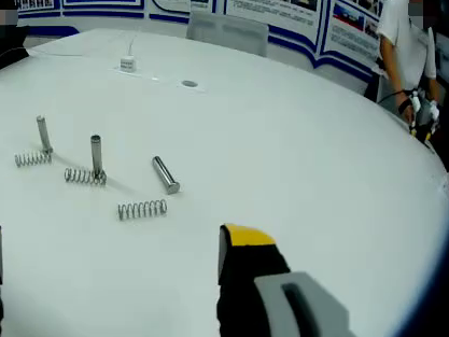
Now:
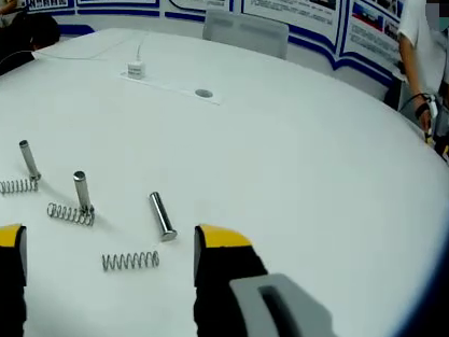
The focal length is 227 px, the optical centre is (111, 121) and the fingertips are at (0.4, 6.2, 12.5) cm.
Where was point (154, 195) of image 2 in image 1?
[156, 159]
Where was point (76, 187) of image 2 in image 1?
[92, 151]
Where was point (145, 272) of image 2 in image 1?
[156, 219]
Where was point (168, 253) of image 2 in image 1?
[174, 202]
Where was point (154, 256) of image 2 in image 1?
[162, 204]
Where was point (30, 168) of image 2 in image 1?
[44, 142]
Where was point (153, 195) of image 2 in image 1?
[155, 159]
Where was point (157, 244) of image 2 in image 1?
[164, 196]
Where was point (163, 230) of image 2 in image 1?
[167, 184]
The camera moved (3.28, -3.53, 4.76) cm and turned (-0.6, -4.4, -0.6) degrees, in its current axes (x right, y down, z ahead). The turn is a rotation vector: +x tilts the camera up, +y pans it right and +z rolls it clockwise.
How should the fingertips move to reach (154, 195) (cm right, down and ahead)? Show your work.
In image 1: (156, 159)
Lens distortion: too large to triangulate
Depth ≈ 24.0 cm
Right of the camera ≈ 4.7 cm
Down from the camera ≈ 8.2 cm
Offset = (right, down, depth) - fingertips = (4.7, 8.2, 24.0) - (0.4, 6.2, 12.5) = (4.3, 2.0, 11.5) cm
Between the fingers? no
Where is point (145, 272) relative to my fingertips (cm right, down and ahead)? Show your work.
In image 1: (156, 219)
Lens distortion: too large to triangulate
Depth ≈ 17.2 cm
Right of the camera ≈ 3.1 cm
Down from the camera ≈ 13.8 cm
Offset = (right, down, depth) - fingertips = (3.1, 13.8, 17.2) - (0.4, 6.2, 12.5) = (2.7, 7.6, 4.7) cm
Between the fingers? no
